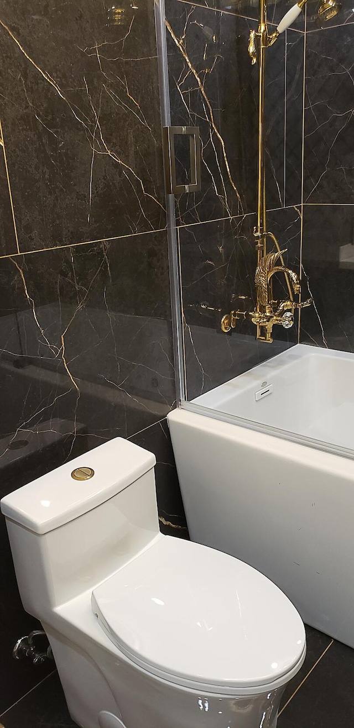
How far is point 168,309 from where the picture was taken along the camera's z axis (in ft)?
5.96

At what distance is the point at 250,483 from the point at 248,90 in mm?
1178

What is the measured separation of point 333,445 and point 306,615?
0.56 meters

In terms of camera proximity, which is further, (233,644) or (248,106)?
(248,106)

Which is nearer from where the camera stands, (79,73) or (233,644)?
(233,644)

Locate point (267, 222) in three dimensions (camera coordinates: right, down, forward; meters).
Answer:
(0.31, -0.48, 1.98)

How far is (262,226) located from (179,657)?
4.41ft

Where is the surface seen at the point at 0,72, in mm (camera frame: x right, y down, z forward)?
(-374, -618, 1236)

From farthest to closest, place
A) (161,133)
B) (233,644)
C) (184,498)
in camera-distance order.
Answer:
(184,498) > (161,133) > (233,644)

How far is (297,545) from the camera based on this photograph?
1663 mm

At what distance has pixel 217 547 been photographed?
6.29 ft

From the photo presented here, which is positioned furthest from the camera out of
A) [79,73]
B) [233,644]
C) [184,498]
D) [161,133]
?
[184,498]

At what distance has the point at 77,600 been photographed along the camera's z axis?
4.47 ft

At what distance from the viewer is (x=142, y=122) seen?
1.59m

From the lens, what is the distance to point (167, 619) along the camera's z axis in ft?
4.04

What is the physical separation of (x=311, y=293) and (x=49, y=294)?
1152 millimetres

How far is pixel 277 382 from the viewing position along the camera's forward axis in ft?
6.72

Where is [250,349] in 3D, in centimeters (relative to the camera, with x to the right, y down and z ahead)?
(25, -5, 201)

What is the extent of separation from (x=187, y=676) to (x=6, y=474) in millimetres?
639

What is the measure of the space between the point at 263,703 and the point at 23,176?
1232mm

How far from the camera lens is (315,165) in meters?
2.09

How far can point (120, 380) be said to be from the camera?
1700 millimetres

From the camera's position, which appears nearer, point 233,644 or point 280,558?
point 233,644
